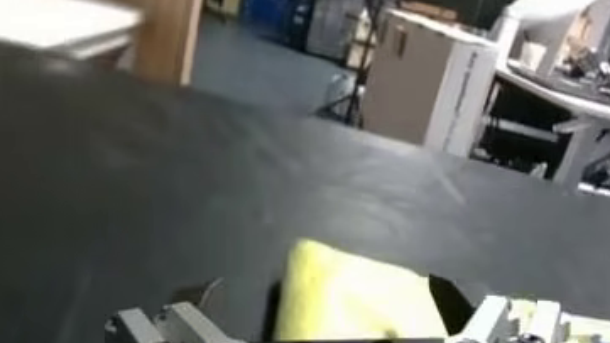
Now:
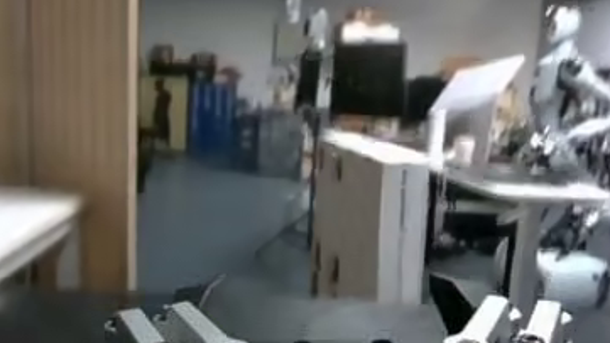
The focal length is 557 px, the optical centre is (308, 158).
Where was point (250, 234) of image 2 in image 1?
[288, 107]
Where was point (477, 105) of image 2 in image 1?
[554, 17]
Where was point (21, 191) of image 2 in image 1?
out of view
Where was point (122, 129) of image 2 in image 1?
out of view
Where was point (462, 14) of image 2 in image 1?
out of view
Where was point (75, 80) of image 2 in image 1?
out of view
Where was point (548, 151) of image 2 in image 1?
out of view
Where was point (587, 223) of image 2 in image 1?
out of view
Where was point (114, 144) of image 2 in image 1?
out of view
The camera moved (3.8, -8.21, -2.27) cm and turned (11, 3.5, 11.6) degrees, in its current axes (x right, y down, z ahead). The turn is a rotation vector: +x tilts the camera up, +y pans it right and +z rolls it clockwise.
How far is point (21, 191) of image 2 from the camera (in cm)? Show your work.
Match in image 1: out of view, so can't triangulate
Estimated depth ≈ 116.7 cm
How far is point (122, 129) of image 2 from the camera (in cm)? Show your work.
Match in image 1: out of view, so can't triangulate
Estimated depth ≈ 107.8 cm
